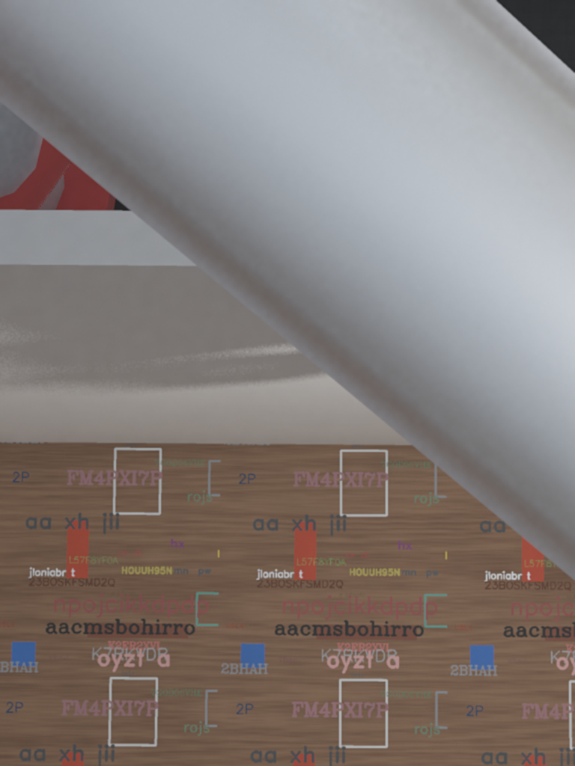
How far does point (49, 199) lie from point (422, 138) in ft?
2.059

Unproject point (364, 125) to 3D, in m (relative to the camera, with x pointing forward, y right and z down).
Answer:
(0.253, 0.013, -0.045)

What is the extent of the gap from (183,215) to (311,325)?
32mm

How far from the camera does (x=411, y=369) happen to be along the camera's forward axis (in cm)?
27.3

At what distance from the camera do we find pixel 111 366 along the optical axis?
0.828 metres

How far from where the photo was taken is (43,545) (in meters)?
1.508

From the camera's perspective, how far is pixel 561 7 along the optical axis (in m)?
0.932

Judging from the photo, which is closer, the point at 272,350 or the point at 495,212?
the point at 495,212

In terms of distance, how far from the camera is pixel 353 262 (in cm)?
26.1

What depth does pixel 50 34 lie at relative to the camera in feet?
0.830

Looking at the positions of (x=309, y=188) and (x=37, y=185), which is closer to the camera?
(x=309, y=188)

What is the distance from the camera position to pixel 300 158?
0.255 m

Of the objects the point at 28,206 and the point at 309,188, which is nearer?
the point at 309,188

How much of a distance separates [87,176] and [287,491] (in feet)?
2.249

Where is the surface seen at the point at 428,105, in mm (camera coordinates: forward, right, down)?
(255, 25, -49)

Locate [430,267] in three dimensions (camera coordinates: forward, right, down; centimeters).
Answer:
(26.1, 2.6, -2.1)

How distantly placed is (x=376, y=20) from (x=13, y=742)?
134.2cm

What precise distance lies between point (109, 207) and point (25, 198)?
0.384 ft

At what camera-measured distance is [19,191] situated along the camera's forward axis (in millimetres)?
776

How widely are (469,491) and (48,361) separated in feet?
1.767

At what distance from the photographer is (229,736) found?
1487 mm
